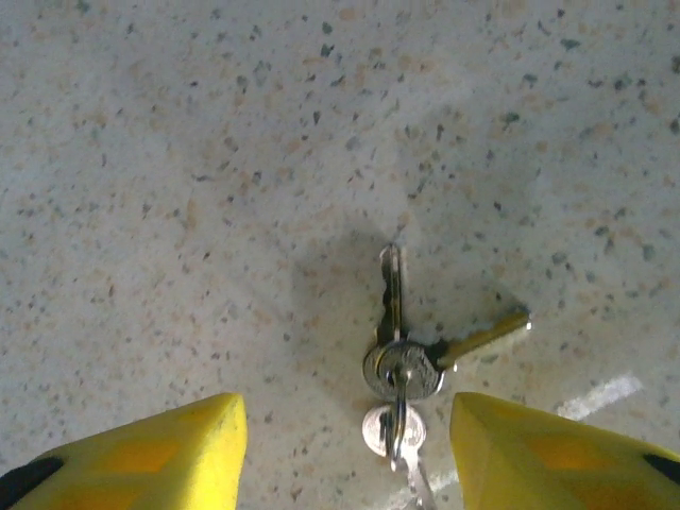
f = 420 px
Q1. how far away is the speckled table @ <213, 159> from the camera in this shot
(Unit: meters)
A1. around 0.109 m

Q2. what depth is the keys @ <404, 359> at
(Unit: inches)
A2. around 4.1 in

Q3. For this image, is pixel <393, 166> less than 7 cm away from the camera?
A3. no

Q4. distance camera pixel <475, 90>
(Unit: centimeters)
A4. around 9.0 cm

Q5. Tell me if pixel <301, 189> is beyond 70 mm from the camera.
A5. yes

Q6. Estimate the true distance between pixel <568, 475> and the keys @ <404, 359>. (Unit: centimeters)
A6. around 4.8 cm

